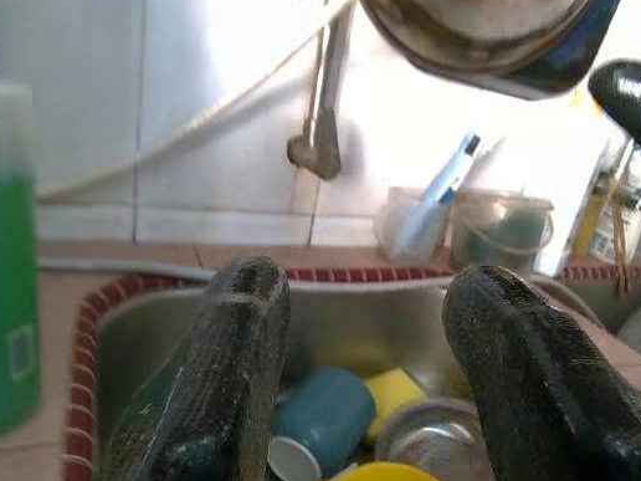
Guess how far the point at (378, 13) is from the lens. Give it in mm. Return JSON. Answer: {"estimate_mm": 483}
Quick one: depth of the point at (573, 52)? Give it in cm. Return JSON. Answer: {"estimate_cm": 55.4}
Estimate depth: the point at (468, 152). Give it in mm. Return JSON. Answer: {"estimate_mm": 510}
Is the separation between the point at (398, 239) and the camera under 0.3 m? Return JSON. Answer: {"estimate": false}
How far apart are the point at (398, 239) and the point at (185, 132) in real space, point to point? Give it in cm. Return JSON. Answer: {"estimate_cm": 25.1}
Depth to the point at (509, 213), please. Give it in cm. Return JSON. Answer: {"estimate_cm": 53.7}
